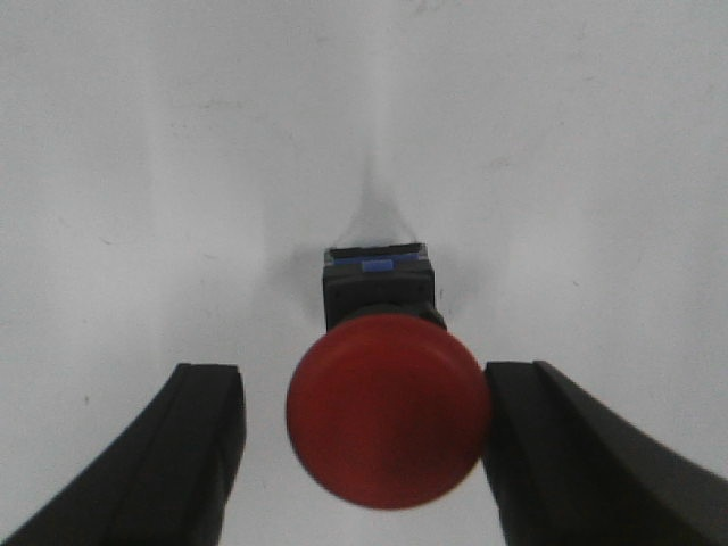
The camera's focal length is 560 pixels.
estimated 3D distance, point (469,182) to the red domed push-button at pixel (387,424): 0.09 m.
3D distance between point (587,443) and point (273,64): 0.13 m.
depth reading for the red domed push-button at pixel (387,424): 0.11 m.
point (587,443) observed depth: 0.09 m.
